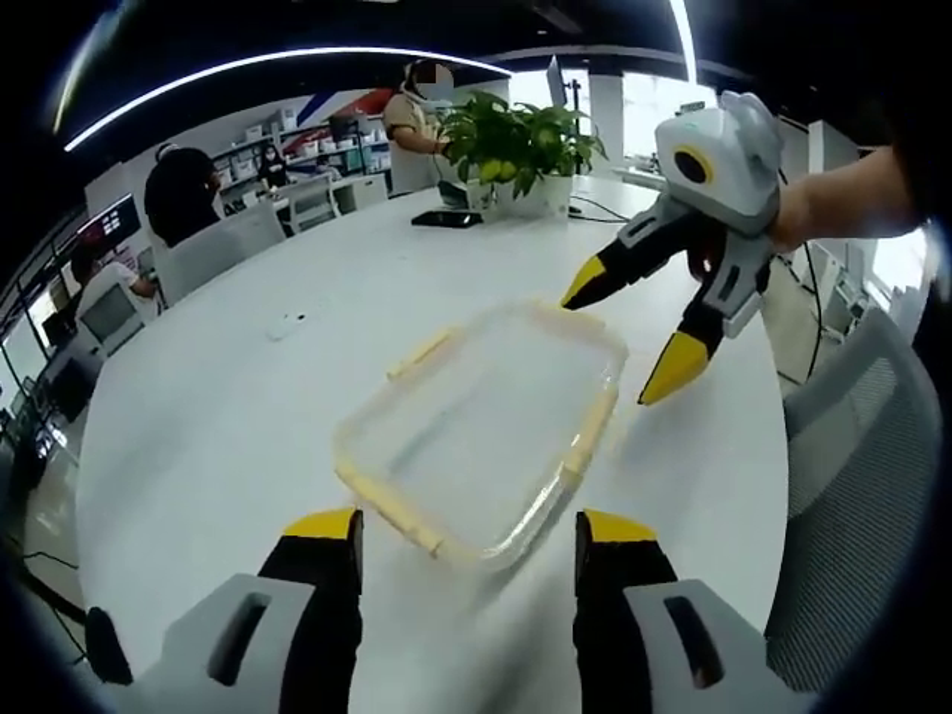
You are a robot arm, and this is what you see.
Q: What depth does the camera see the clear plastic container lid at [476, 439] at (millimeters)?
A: Its depth is about 225 mm.
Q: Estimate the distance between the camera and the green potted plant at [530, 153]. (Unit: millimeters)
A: Approximately 563 mm.
